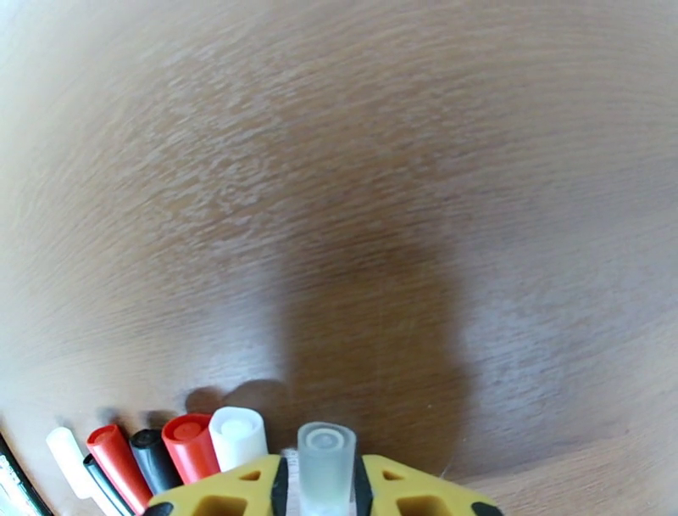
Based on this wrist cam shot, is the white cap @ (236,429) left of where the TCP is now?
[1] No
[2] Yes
2
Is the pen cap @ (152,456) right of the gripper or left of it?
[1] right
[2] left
2
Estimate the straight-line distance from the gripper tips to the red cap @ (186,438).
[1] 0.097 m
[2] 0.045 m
2
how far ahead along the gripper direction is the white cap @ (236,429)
0.005 m
